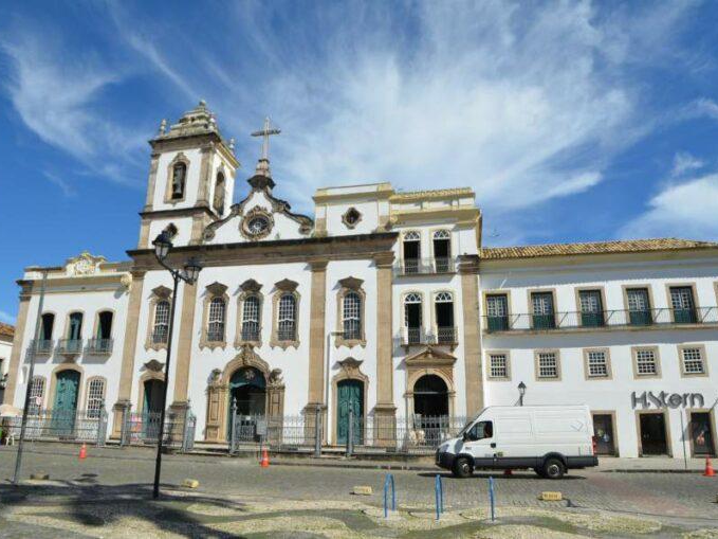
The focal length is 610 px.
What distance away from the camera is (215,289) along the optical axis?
96.5ft

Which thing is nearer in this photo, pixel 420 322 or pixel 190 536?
pixel 190 536

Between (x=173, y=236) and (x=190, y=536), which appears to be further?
(x=173, y=236)

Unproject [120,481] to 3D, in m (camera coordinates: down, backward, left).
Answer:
(5.29, -15.06, 5.98)

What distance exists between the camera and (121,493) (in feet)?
40.9

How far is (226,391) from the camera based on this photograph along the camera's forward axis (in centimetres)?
2772

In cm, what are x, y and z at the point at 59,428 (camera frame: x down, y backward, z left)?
(757, -2865, 1428)

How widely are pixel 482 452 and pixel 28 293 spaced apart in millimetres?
26618

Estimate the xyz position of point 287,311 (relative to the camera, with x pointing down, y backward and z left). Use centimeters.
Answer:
(198, -2846, 337)

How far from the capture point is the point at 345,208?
29.1 meters

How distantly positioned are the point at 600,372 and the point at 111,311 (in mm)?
23373

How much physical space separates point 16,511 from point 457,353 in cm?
1878

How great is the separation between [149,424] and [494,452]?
1683cm

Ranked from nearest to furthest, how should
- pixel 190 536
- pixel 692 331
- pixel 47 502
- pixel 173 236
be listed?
1. pixel 190 536
2. pixel 47 502
3. pixel 692 331
4. pixel 173 236

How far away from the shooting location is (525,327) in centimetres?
2620

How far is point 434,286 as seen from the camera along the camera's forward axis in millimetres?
27004

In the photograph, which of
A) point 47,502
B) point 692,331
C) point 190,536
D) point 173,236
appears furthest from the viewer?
point 173,236

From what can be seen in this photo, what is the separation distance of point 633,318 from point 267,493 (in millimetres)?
18477

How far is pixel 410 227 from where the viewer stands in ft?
92.5

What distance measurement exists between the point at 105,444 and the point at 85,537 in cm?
2126

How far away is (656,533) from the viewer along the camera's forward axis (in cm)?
903

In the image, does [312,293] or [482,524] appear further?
[312,293]

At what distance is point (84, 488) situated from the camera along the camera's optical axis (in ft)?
43.4
